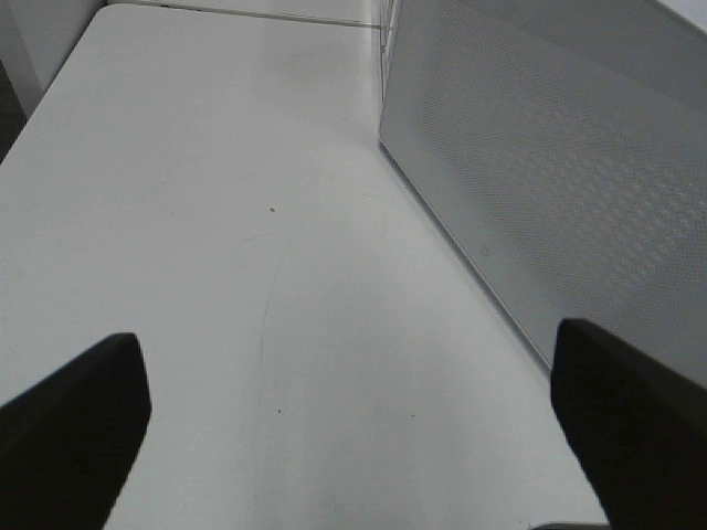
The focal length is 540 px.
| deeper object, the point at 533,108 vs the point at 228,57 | the point at 228,57 |
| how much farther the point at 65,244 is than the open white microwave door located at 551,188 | 92 millimeters |
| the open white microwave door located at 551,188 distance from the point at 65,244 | 375 millimeters |
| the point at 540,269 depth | 385 millimeters |
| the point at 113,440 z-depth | 105 millimeters |
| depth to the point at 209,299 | 424 millimeters |
